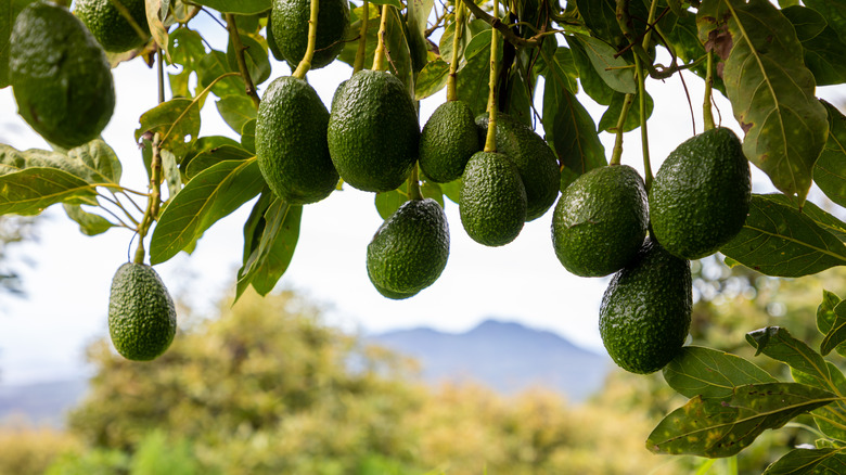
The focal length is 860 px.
How far should the jaws open to grab the avocado at <646, 310>, in meters? Leave out the unit.
0.066
Need the green leaf at <733, 418>'s length. (in meters) Leave out the unit.
0.158
If I'm looking through this camera, how far away is the green leaf at <733, 418>, in meters? Leave out the unit.
0.696
please estimate depth for the avocado at <646, 310>
(in meters) Leave out the unit.
0.619
Before I go further, how long is the avocado at <646, 310>, in meters? Leave out the unit.
0.094
